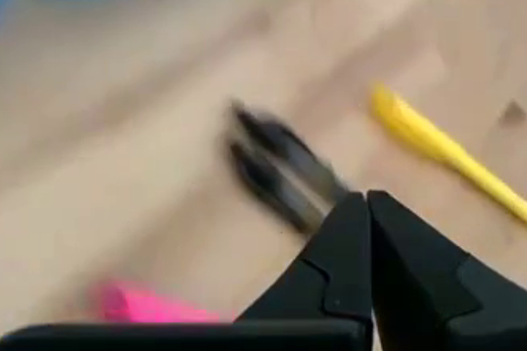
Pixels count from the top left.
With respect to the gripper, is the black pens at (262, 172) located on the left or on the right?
left
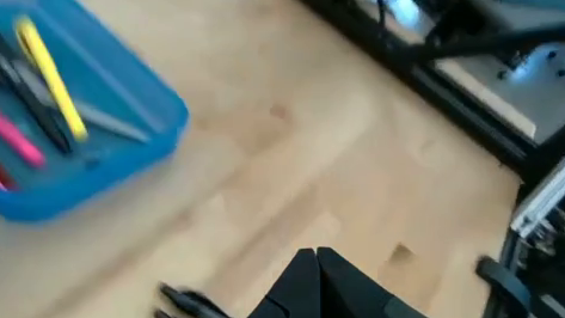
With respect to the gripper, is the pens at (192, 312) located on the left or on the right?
left
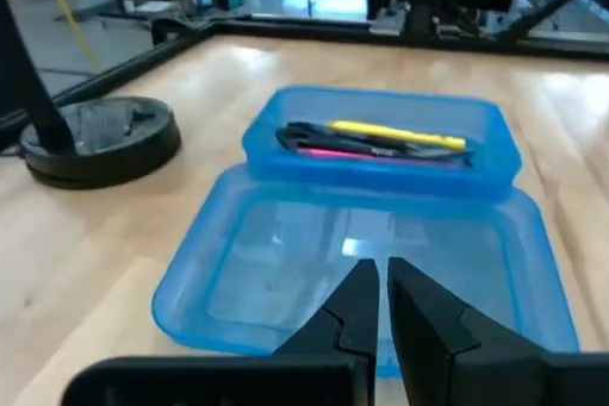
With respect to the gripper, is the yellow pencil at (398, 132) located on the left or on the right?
right
